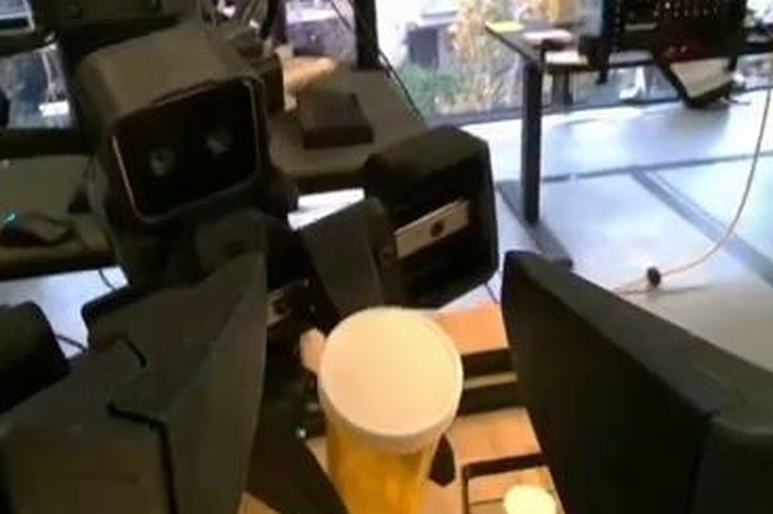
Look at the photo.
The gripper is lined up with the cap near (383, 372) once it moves 0.1 centimeters to the left and 2.5 centimeters down.
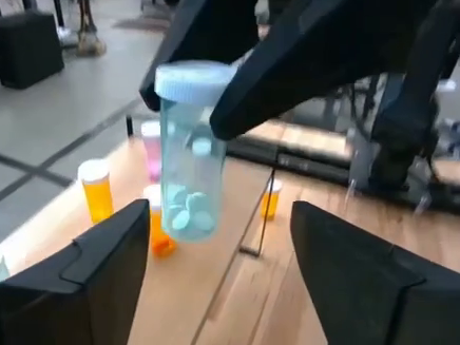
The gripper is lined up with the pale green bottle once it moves 1.1 centimeters to the left and 1.3 centimeters up.
